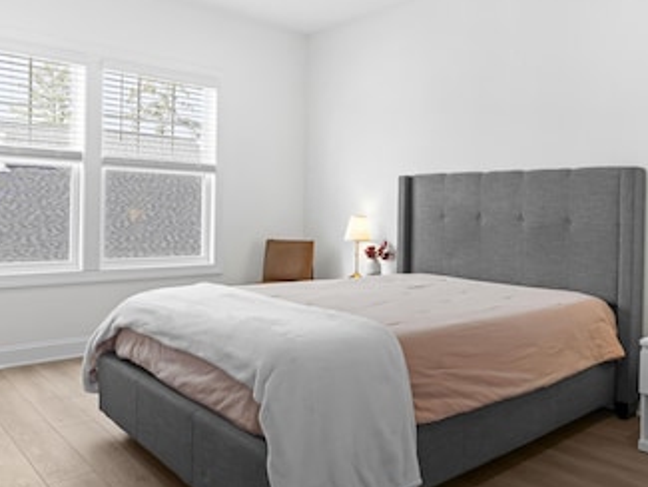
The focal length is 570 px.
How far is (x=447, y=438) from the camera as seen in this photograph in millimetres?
2121

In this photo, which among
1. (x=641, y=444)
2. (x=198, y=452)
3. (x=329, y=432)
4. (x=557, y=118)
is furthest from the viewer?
(x=557, y=118)

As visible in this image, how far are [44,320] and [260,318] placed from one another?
278 cm

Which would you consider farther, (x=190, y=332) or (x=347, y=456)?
(x=190, y=332)

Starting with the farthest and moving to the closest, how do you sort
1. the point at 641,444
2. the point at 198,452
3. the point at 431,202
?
1. the point at 431,202
2. the point at 641,444
3. the point at 198,452

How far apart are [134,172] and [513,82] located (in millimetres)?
2967

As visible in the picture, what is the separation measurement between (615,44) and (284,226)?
3.30 meters

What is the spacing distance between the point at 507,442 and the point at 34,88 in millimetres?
3878

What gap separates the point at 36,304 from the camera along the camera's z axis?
4349 mm

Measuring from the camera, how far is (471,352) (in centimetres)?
222

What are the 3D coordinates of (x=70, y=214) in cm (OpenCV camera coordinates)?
(-180, -22, 451)

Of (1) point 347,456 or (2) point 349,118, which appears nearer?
(1) point 347,456

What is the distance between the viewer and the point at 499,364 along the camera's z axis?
2.31 meters

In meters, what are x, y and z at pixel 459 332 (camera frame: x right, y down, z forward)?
(0.54, 0.35, 2.21)

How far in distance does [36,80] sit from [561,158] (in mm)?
3620

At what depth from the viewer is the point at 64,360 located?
4414 millimetres

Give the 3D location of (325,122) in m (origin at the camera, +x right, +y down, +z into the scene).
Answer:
(0.05, -1.12, 5.30)

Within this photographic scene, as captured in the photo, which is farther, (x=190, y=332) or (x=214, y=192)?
(x=214, y=192)

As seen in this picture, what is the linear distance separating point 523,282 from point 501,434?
4.36 feet

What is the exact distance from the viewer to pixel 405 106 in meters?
4.48

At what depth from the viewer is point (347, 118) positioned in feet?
16.5

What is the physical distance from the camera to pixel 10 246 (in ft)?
14.1

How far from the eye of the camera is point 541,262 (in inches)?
131
